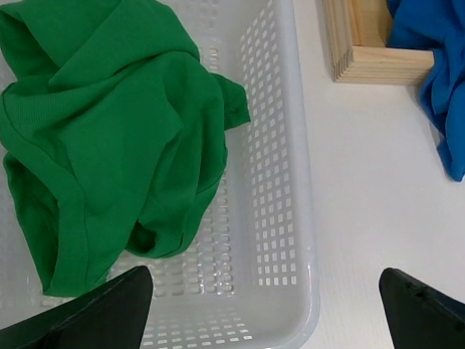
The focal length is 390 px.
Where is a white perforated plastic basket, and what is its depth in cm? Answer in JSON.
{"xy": [235, 302], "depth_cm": 37.5}
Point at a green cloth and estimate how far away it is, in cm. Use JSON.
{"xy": [112, 121], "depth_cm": 28.8}
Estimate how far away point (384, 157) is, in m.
0.455
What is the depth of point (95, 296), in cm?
10.5
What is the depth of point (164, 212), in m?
0.326
